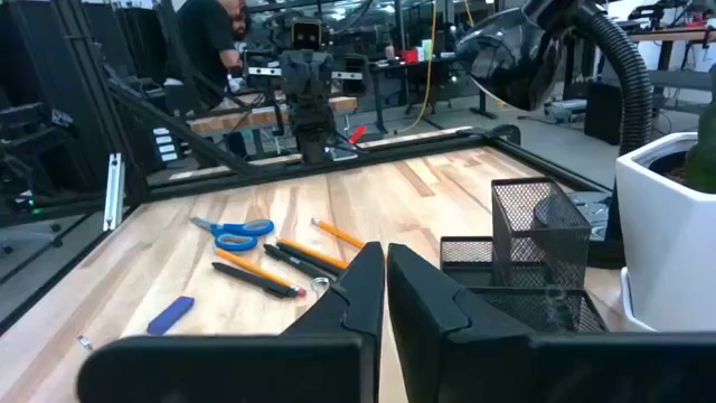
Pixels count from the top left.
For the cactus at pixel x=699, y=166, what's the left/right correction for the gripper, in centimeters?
21.6 cm right
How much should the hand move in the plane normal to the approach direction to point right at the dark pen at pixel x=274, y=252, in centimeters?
11.5 cm left, 17.1 cm down
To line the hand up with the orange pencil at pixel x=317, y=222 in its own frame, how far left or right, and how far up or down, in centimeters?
6.8 cm left, 16.3 cm down
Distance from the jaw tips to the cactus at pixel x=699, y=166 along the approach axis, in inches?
5.3 in
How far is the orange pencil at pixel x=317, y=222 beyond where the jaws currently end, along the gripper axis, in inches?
15.5 in
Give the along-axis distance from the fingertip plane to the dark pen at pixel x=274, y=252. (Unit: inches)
12.4 in
